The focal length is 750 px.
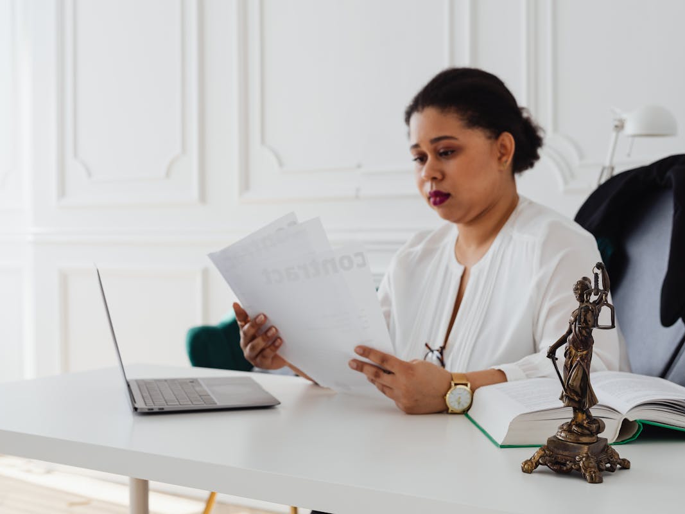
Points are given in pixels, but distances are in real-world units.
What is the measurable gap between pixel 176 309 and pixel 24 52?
1535 millimetres

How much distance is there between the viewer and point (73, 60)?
138 inches

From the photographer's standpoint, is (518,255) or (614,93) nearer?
(518,255)

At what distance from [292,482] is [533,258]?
30.9 inches

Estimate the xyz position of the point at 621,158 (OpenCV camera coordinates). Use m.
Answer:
(0.88, -0.31, 2.34)

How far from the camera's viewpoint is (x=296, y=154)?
9.71 feet

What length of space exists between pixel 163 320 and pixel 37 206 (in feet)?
3.00

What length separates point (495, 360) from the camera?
1403 millimetres

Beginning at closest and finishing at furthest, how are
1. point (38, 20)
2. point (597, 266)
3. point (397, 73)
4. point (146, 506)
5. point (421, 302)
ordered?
point (597, 266) < point (146, 506) < point (421, 302) < point (397, 73) < point (38, 20)

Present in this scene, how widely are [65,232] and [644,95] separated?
2521mm

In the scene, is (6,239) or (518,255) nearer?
(518,255)

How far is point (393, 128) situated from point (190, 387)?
1.68 metres

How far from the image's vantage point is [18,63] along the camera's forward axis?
3.66 metres

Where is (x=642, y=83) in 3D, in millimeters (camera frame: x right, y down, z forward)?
(929, -538, 2314)

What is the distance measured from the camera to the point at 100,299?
3344 millimetres

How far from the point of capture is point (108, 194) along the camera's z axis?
3393 mm

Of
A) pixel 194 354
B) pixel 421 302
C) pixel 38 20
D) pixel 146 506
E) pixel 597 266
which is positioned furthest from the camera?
pixel 38 20

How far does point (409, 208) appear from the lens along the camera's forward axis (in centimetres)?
272

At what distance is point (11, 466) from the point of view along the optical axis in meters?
3.44

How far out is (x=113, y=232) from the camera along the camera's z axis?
10.9 ft

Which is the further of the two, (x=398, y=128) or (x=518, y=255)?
(x=398, y=128)

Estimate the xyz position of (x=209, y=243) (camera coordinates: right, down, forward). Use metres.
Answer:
(-0.55, -0.06, 3.09)

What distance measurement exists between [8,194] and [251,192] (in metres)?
1.49
